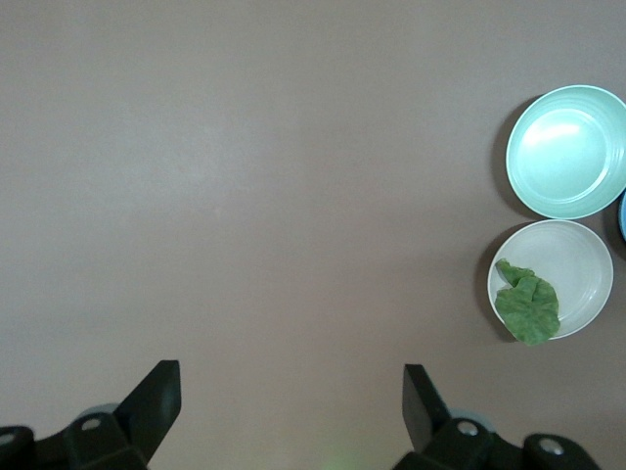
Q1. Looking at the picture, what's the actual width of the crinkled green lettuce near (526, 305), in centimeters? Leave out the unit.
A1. 10

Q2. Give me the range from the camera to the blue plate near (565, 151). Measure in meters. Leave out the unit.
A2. 0.58

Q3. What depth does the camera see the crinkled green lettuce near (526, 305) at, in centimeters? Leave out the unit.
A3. 61

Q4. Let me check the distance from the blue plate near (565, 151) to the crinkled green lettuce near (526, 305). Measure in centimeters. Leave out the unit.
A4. 25

